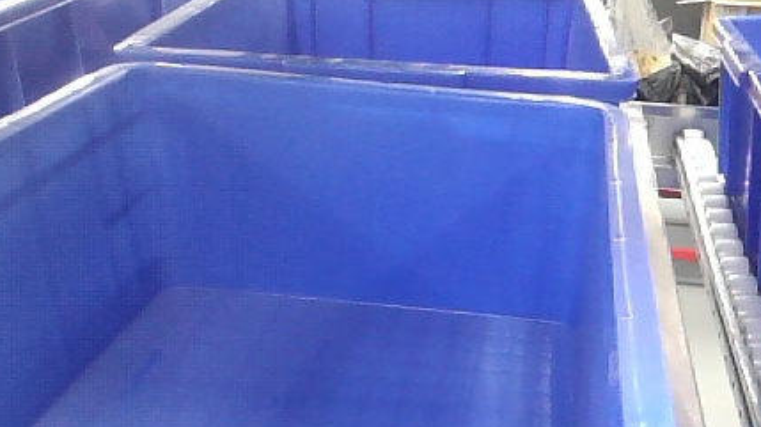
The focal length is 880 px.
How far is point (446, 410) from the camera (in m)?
0.529
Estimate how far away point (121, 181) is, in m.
0.551
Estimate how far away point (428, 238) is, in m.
0.599
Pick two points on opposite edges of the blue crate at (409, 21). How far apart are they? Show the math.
Actual size ≈ 34.2 cm
Edges: (194, 3), (613, 39)
Size in the image = √((613 - 194)² + (39 - 3)²) = 421 px
